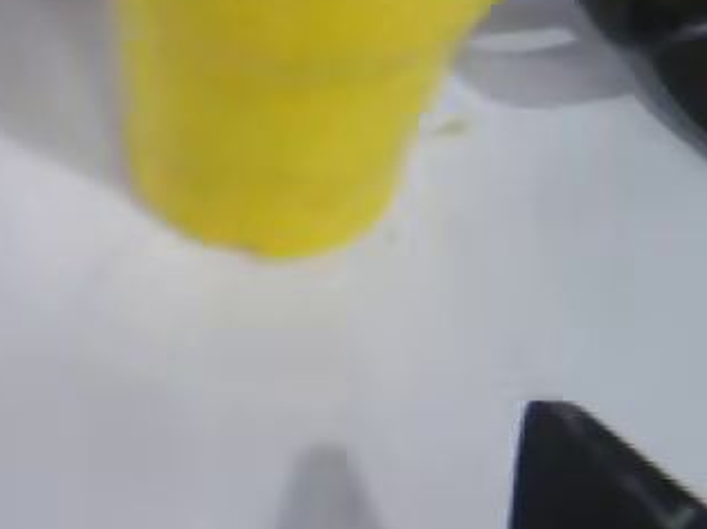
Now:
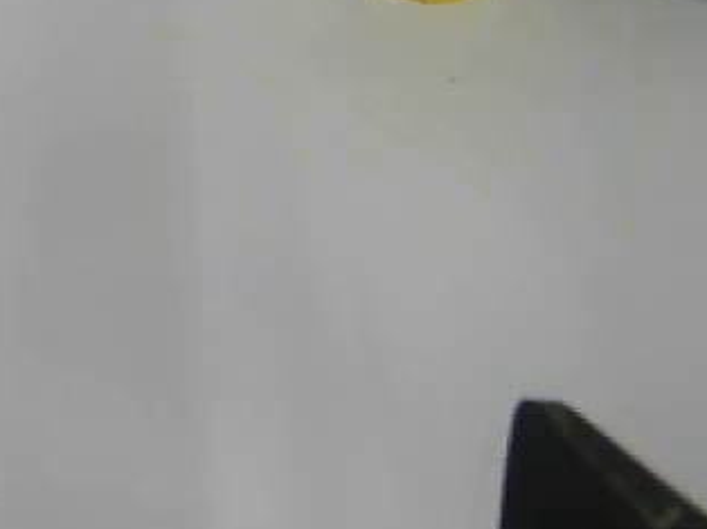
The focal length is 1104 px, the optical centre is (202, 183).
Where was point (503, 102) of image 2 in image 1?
out of view
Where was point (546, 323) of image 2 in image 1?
out of view
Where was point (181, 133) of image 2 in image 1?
out of view
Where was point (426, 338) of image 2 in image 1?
out of view
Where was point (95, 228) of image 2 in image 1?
out of view
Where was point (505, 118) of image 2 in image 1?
out of view
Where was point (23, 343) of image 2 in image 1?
out of view
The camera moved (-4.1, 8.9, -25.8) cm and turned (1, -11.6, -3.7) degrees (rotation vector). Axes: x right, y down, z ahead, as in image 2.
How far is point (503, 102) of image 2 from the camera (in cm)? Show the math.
Match in image 1: out of view, so can't triangulate
Depth by eye ≈ 39.3 cm
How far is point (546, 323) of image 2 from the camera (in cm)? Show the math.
Match in image 1: out of view, so can't triangulate
Depth by eye ≈ 33.0 cm
